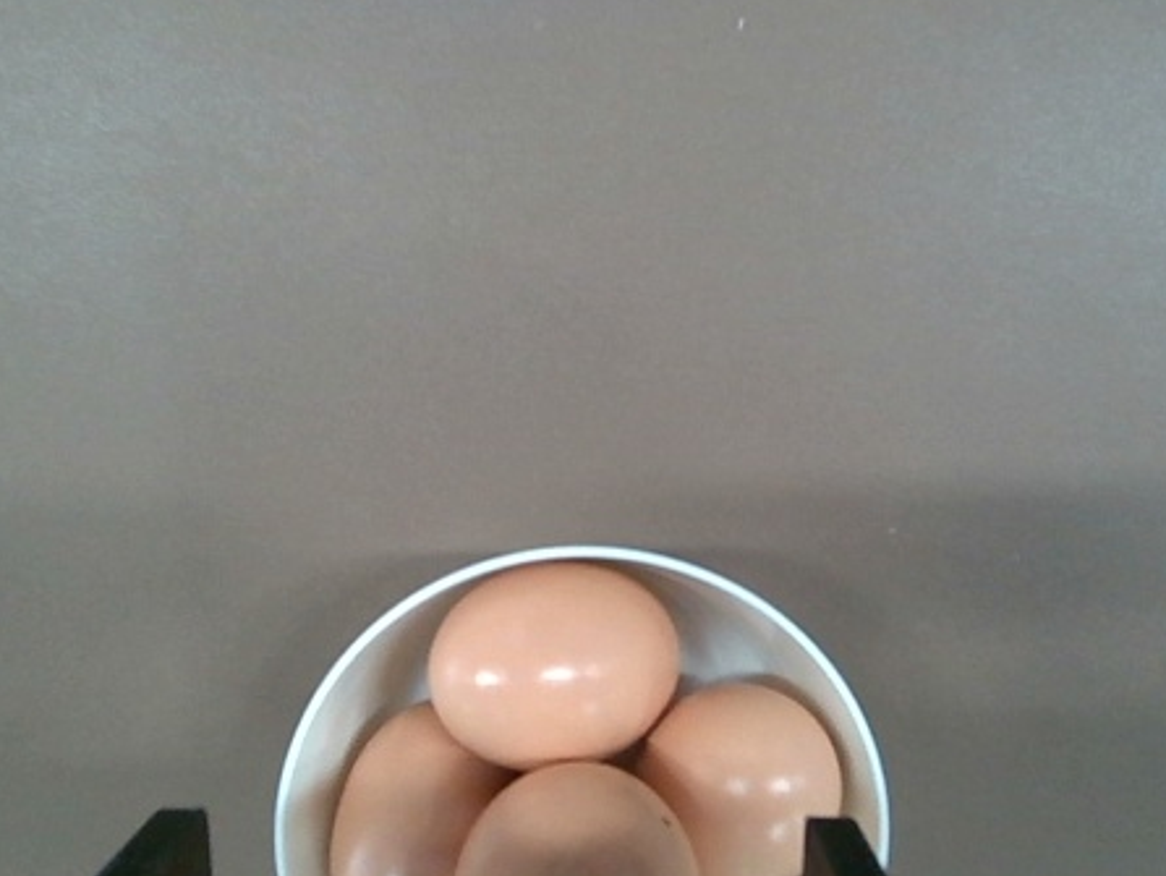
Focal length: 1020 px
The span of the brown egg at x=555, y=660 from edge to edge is 2.0 inches.
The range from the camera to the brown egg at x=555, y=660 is 7.4 inches.
